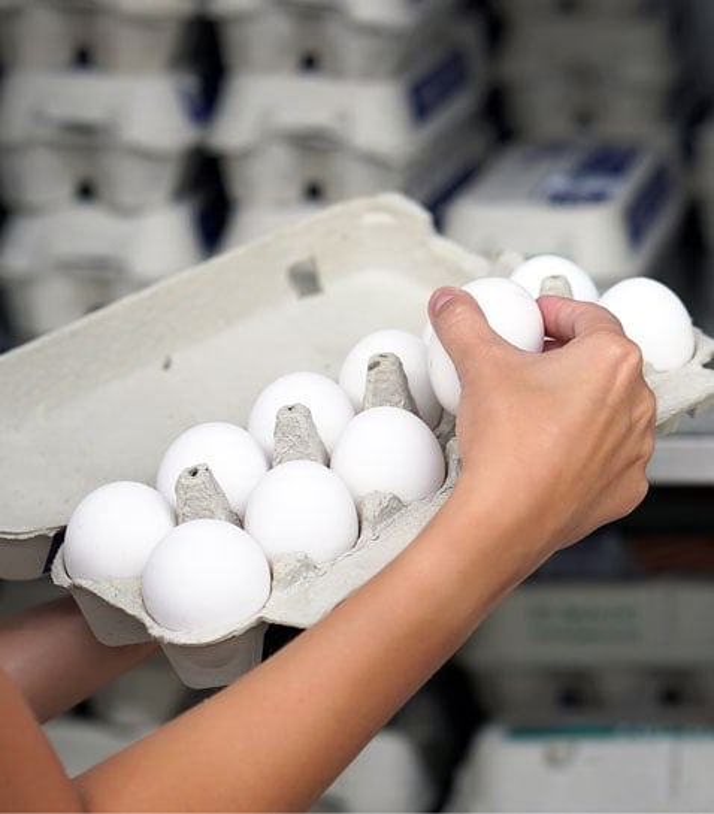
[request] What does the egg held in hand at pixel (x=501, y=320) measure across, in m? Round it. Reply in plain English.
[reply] The egg held in hand at pixel (x=501, y=320) measures 0.04 meters across.
